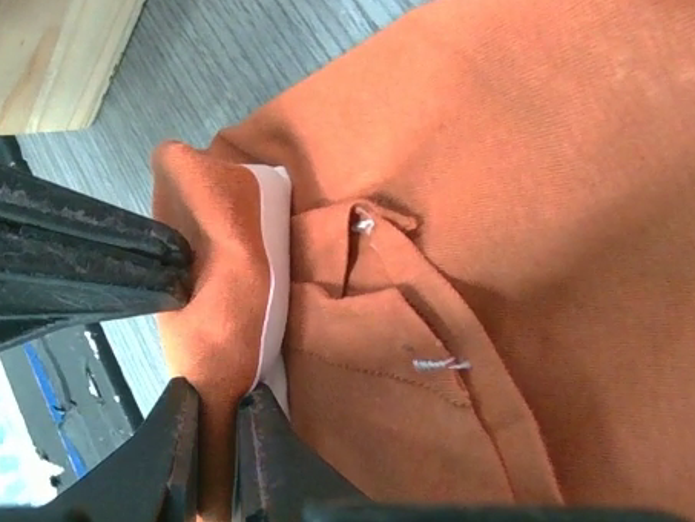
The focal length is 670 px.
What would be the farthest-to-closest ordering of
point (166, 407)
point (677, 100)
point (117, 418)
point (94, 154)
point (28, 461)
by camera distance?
point (28, 461) > point (117, 418) > point (94, 154) > point (166, 407) > point (677, 100)

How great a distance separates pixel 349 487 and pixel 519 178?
5.5cm

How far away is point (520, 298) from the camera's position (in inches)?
4.47

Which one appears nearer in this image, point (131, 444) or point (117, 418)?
point (131, 444)

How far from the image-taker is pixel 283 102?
0.140 meters

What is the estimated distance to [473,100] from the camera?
4.46 inches

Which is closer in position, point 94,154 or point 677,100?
point 677,100

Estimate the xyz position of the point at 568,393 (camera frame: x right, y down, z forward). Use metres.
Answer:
(0.034, 0.021, 0.111)

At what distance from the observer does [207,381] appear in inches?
4.97

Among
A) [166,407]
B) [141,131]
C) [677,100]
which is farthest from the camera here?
[141,131]

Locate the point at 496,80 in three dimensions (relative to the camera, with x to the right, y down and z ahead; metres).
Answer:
(0.022, -0.028, 0.110)

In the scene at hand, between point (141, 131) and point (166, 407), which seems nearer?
point (166, 407)

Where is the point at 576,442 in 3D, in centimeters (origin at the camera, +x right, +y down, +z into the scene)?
(3.6, 2.9, 11.1)

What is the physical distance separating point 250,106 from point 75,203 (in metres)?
0.057

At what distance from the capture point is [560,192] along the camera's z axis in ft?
0.348

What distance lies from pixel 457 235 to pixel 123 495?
0.070 metres

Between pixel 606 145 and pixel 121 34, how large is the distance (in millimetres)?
139

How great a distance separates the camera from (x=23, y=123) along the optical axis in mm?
193

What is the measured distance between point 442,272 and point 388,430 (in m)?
0.032

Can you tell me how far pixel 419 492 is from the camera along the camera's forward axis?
0.410 ft

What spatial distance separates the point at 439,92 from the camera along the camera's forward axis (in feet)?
0.381

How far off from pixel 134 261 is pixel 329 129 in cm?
4.6

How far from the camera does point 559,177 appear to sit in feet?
0.347
